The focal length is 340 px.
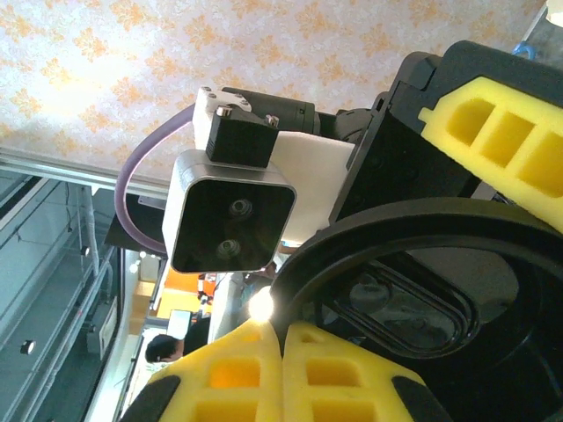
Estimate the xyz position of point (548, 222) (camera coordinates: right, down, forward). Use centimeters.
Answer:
(5.0, 0.3, 6.5)

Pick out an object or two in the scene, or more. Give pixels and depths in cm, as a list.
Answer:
- lid (414, 264): 8.9 cm

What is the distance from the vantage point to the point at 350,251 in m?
0.077

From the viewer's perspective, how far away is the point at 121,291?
4332 millimetres

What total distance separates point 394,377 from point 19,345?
4.806 meters

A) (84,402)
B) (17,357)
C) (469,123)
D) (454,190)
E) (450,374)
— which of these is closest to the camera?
(469,123)

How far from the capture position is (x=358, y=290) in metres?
0.092

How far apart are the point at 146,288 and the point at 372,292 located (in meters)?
4.694

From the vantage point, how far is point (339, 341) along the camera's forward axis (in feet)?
0.253

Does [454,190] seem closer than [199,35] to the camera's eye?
Yes

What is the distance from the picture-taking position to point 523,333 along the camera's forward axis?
0.098 m

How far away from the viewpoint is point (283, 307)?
0.085m

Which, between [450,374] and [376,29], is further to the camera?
[376,29]

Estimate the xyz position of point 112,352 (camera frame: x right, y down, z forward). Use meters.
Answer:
(-2.151, 1.803, 4.240)

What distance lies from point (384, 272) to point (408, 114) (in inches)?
2.04

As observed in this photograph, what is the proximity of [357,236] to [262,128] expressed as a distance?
0.205 feet

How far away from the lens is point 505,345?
0.331 feet

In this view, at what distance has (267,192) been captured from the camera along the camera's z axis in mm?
129
